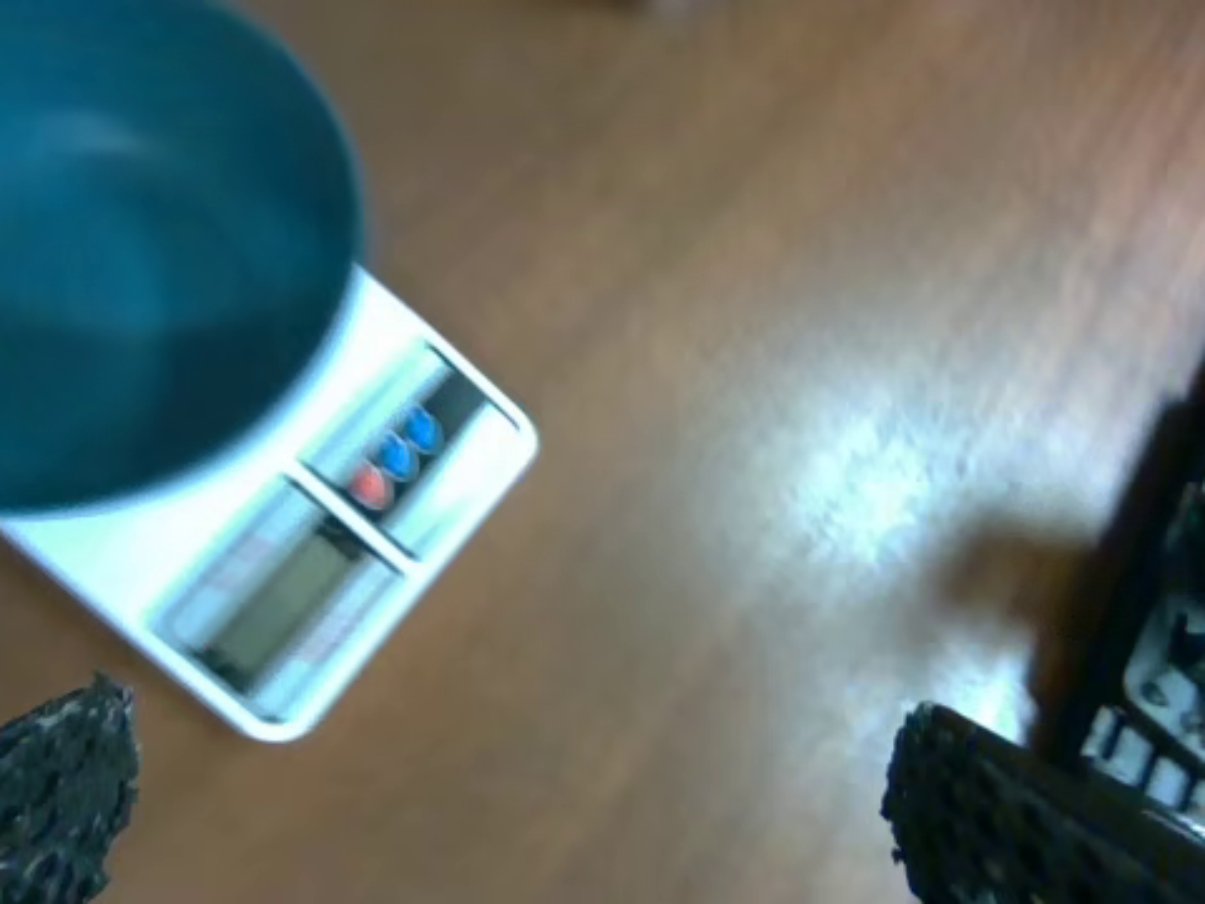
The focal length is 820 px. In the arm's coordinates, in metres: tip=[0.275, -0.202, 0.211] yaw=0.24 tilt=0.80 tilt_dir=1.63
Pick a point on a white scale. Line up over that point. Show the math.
White scale: at (259, 566)
Going straight down, the gripper lands at: (411, 730)
Error right in the picture ≈ -0.058 m
Error up in the picture ≈ 0.054 m
Picture right, in the arm's axes = (cos(yaw), sin(yaw)) = (cos(0.24), sin(0.24)) = (0.971, 0.238)
Picture up, in the arm's axes = (-sin(yaw), cos(yaw)) = (-0.238, 0.971)
Move = error right × picture right + error up × picture up = -0.058 × (0.971, 0.238) + 0.054 × (-0.238, 0.971) = (-0.069, 0.039) m
Target = tip + move = (0.275, -0.202) + (-0.069, 0.039) = (0.206, -0.163) m
Length of the move = √((-0.069)² + 0.039²) = 0.079 m
Already lined up (within 0.02 m)? 0.079 ≥ 0.02, so no
